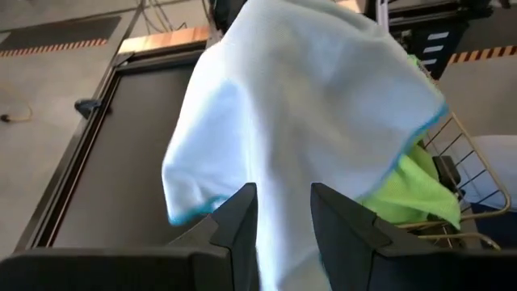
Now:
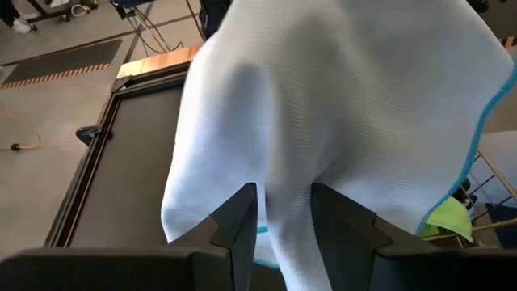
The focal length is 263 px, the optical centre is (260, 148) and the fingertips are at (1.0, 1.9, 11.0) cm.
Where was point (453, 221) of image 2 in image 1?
[444, 208]
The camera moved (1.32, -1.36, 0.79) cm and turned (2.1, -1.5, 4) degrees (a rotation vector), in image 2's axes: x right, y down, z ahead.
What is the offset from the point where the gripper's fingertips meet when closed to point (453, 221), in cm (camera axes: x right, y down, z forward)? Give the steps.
Match in image 1: (444, 208)
Lens distortion: small
With the camera's turn undone = (444, 208) rotated by (-2.1, 1.5, -4) degrees = (460, 206)
Disparity in y = 206 - 221 = -15 px
Pixels from centre = 206 - 148 = 58 px
Depth = (focal length * move down - pixels from centre * move ahead) / disparity = (263 * (-1.36) - 58 * 0.79) / (-15) = (-357.68 - 45.82) / (-15) = -403.5 / (-15) = 26.9 cm
Right of the camera ~ 20.0 cm
Down from the camera ~ 7.5 cm
From the fingertips = (right, down, depth) - fingertips = (20.0, 7.5, 26.9) - (1.0, 1.9, 11.0) = (19.0, 5.6, 15.9) cm
Is that point where the fingertips would close? no
